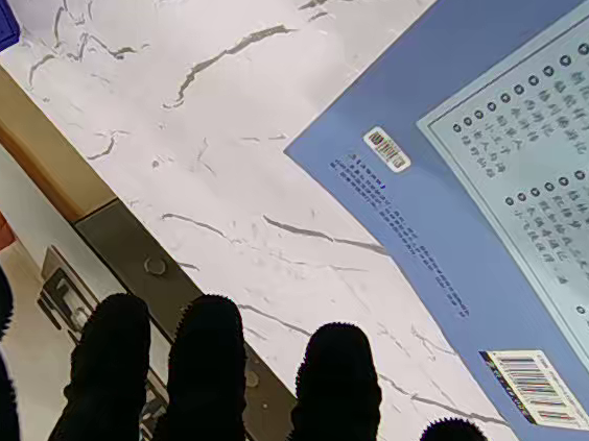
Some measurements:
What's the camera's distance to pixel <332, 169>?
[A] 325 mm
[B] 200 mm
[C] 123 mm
B
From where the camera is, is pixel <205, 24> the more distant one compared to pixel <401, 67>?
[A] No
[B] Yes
B
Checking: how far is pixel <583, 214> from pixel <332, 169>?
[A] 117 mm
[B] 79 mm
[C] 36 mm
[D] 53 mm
B
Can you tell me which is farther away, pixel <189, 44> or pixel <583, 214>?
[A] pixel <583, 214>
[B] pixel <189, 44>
B
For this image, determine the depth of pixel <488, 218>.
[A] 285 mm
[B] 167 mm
B
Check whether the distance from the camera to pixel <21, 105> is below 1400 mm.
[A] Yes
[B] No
A
